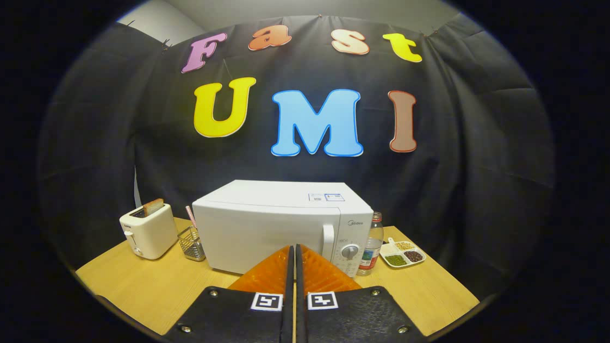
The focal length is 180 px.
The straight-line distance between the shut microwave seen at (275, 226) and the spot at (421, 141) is 27.8 inches.
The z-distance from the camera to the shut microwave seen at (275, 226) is 13.0 inches.
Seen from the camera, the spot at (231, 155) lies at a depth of 27.1 inches.
